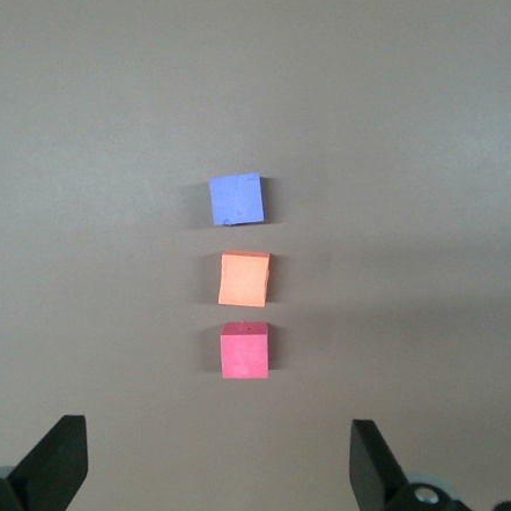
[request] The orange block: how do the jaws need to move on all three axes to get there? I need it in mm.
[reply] right: 7, up: 34, forward: 402
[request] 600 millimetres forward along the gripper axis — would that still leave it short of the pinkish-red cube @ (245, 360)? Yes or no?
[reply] no
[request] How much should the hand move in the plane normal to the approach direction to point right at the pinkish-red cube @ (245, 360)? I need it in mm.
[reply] right: 7, down: 83
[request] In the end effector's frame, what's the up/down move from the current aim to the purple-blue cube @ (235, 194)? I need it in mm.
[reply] up: 126
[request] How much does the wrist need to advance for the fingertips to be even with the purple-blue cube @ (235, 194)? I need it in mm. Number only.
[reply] 396
